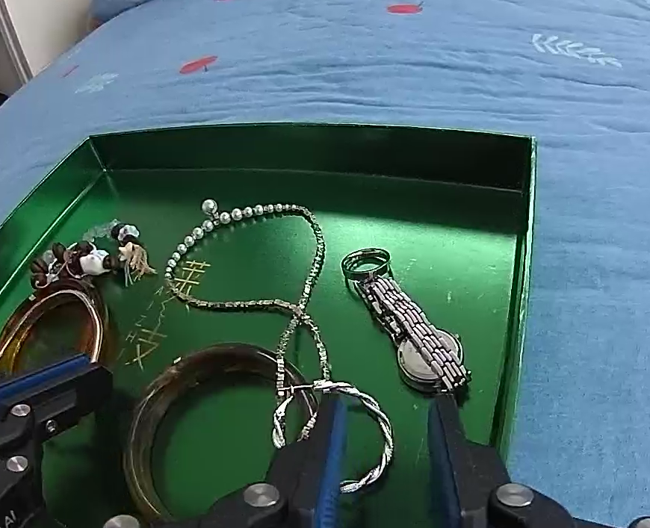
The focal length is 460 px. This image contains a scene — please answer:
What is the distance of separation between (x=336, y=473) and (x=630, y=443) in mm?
105

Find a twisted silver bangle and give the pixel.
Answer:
[371, 454]

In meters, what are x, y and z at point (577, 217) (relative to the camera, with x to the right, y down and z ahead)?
(0.122, -0.024, 0.200)

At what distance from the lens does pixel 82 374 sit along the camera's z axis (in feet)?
0.51

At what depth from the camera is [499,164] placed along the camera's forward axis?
0.21m

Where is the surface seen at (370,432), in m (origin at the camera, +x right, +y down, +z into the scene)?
(0.014, 0.056, 0.147)

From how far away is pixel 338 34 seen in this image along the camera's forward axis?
1.493 ft

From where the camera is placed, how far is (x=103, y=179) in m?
0.31

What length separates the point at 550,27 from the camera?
1.359 feet

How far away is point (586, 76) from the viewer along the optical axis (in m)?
0.32

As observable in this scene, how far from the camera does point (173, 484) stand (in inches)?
5.72

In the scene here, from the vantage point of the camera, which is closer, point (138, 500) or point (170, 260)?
point (138, 500)

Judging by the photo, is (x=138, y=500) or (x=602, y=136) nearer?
(x=138, y=500)

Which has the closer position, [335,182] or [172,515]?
[172,515]

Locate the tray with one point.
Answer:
(300, 137)

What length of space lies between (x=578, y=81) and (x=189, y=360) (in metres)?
0.35

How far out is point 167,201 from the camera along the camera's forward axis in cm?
27.0

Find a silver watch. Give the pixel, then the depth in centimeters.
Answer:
(421, 338), 15.5 centimeters

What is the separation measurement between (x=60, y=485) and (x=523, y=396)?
18.5 cm

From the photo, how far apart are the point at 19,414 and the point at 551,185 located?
0.845ft
